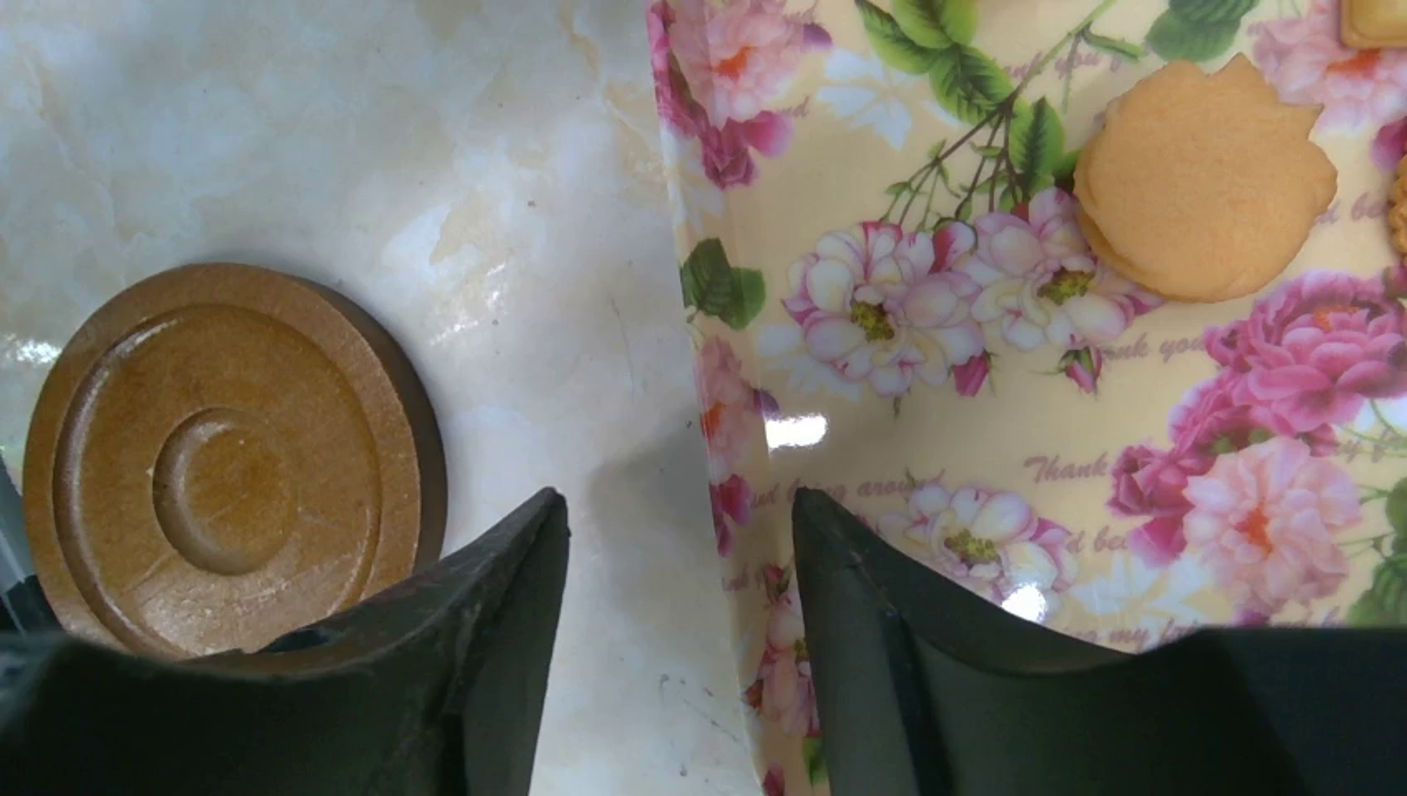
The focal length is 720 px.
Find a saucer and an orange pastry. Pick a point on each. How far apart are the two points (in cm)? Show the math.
Saucer: at (218, 456), depth ≈ 17.4 cm
Orange pastry: at (1203, 179), depth ≈ 12.4 cm
Offset across the image ≈ 21.3 cm
Depth offset = 17.4 − 12.4 = 5.0 cm
Distance = √(offset across the image² + depth offset²) = √(21.3² + 5.0²) = 21.9 cm
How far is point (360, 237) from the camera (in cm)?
17.4
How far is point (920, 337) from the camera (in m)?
0.150
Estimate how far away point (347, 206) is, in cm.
17.5
